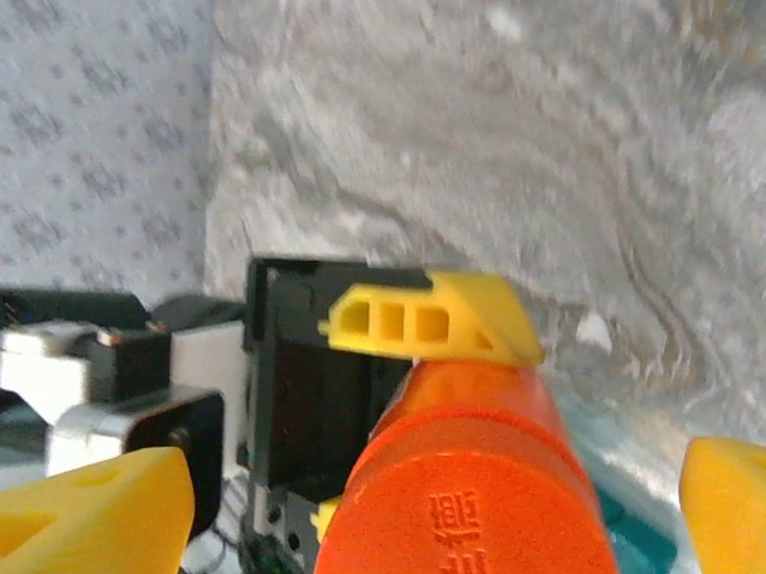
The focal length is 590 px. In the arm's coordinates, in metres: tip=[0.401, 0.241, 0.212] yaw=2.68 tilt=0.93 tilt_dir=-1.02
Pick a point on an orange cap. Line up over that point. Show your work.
Orange cap: pixel (468, 507)
Spot straight below the gripper: (438, 470)
Error right in the picture: about 0.004 m
Error up in the picture: about -0.006 m
Picture right, in the arm's axes = (cos(yaw), sin(yaw)) = (cos(2.68), sin(2.68)) = (-0.895, 0.445)
Picture up, in the arm's axes = (-sin(yaw), cos(yaw)) = (-0.445, -0.895)
Move = error right * picture right + error up * picture up = 0.004 * (-0.895, 0.445) + (-0.006) * (-0.445, -0.895) = (-0.001, 0.007) m
Target = tip + move = (0.401, 0.241) + (-0.001, 0.007) = (0.400, 0.248) m
Distance to move = sqrt((-0.001)^2 + 0.007^2) = 0.007 m
Lined up to begin with (within 0.02 m)? 0.007 < 0.02, so yes
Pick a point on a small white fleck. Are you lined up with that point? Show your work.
Small white fleck: pixel (592, 327)
Spot straight below the gripper: (438, 470)
Error right in the picture: about -0.102 m (measured parallel to the ground, though from here the point appears right of the landing spot)
Error up in the picture: about -0.007 m (measured parallel to the ground, though from here the point appears above the landing spot)
Picture right, in the arm's axes = (cos(yaw), sin(yaw)) = (cos(2.68), sin(2.68)) = (-0.895, 0.445)
Picture up, in the arm's axes = (-sin(yaw), cos(yaw)) = (-0.445, -0.895)
Move = error right * picture right + error up * picture up = -0.102 * (-0.895, 0.445) + (-0.007) * (-0.445, -0.895) = (0.094, -0.039) m
Target = tip + move = (0.401, 0.241) + (0.094, -0.039) = (0.495, 0.202) m
Distance to move = sqrt(0.094^2 + (-0.039)^2) = 0.102 m
Lined up (within 0.02 m)? 0.102 >= 0.02, so no
